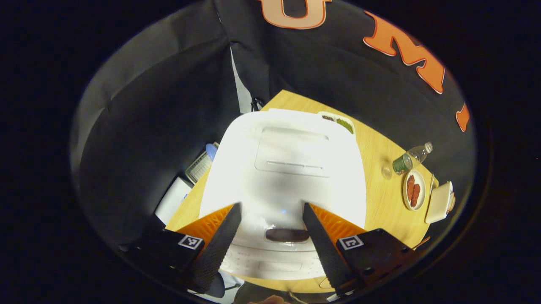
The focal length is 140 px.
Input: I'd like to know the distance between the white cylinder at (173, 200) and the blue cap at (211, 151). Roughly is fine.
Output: Approximately 23 inches.
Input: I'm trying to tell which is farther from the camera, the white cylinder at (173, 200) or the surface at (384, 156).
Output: The white cylinder at (173, 200).
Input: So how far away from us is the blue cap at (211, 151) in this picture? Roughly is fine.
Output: Approximately 43 inches.
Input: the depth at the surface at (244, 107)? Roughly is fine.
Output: Approximately 42 inches.
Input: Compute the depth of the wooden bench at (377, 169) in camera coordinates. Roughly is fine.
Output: Approximately 15 inches.
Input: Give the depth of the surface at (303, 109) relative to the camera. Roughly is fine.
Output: Approximately 21 inches.
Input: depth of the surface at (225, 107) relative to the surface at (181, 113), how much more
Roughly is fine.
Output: Approximately 13 inches.
